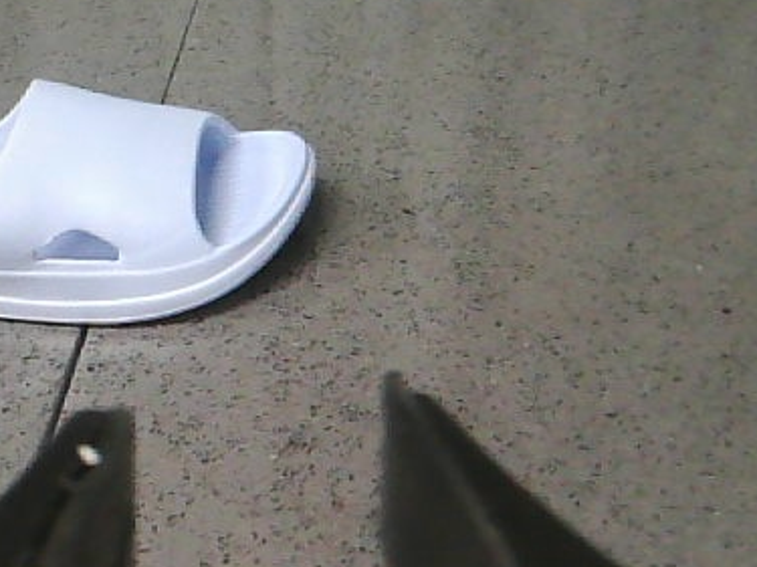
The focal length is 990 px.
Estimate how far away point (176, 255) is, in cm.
37.2
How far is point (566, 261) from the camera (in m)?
0.395
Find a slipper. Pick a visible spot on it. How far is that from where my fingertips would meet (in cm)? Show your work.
Where the fingertips would meet: pixel (259, 477), depth: about 11.7 cm
Slipper: pixel (93, 208), depth: about 37.4 cm
Ahead = object depth - fingertip depth = 37.4 - 11.7 = 25.7 cm
Right of the fingertips: about -5.6 cm
Down from the fingertips: about -3.0 cm
Distance = sqrt(ahead^2 + right^2 + down^2) = sqrt(25.7^2 + (-5.6)^2 + (-3.0)^2) = 26.5 cm
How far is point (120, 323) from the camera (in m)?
0.382
